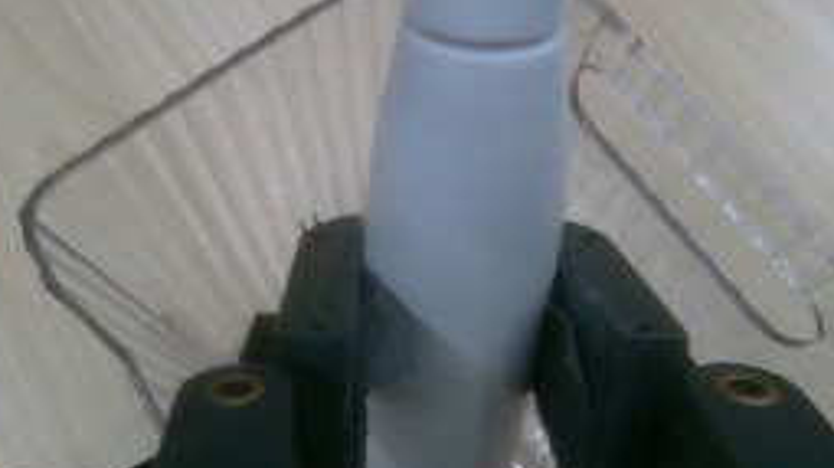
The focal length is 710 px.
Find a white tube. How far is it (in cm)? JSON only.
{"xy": [466, 184], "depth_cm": 7.9}
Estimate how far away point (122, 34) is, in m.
0.246
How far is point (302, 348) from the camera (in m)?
0.073
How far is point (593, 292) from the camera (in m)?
0.082
